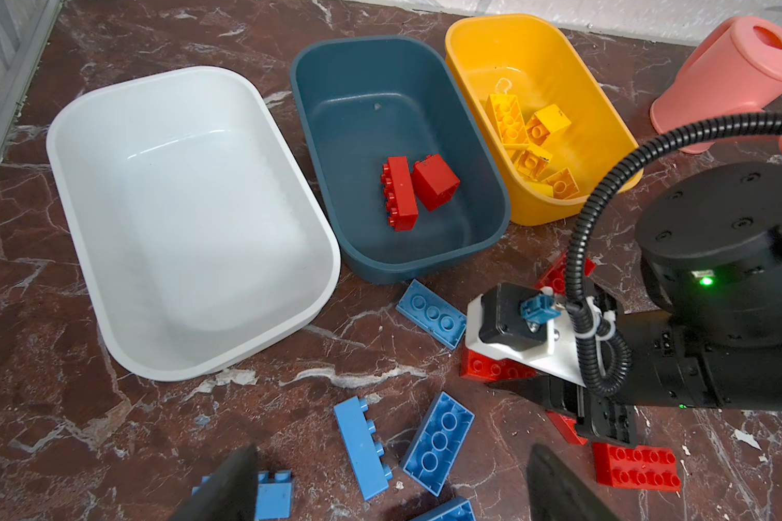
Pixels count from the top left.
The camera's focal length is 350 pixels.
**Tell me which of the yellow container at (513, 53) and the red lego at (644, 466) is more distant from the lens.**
My answer is the yellow container.

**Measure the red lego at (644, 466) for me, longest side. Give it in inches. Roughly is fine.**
Somewhere around 3 in.

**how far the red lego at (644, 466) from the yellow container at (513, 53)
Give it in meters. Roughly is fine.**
0.46 m or so.

